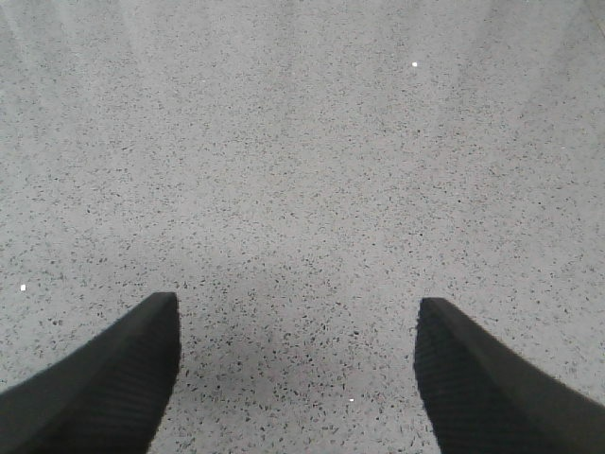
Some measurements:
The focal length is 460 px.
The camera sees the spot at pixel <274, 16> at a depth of 54.8 cm.
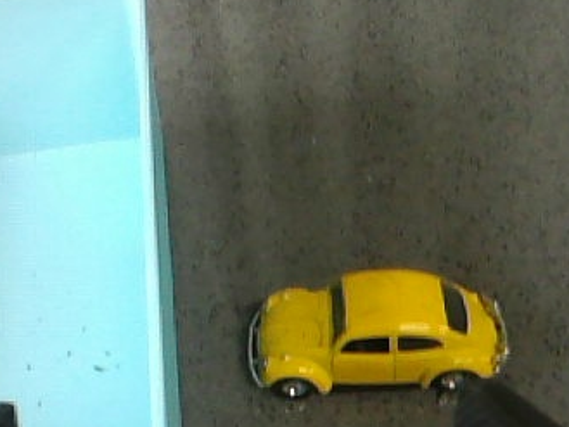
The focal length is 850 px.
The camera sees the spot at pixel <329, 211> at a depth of 45.6 cm.
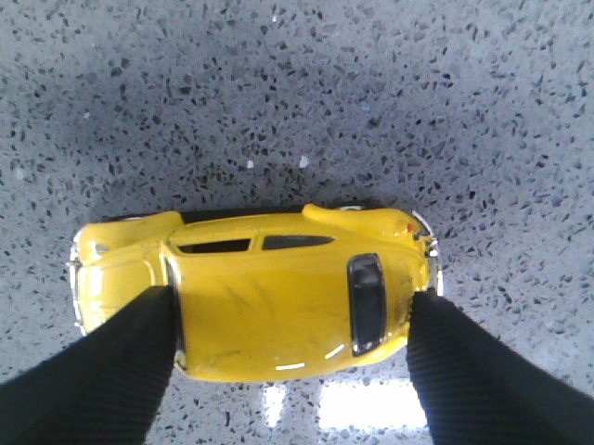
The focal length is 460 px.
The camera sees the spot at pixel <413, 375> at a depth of 11.2 cm.
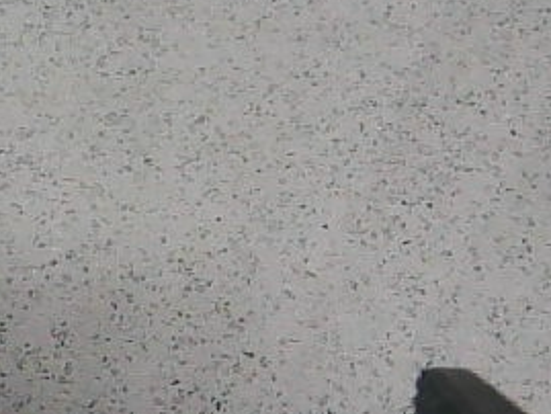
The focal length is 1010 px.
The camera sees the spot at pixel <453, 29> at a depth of 43.2 cm.
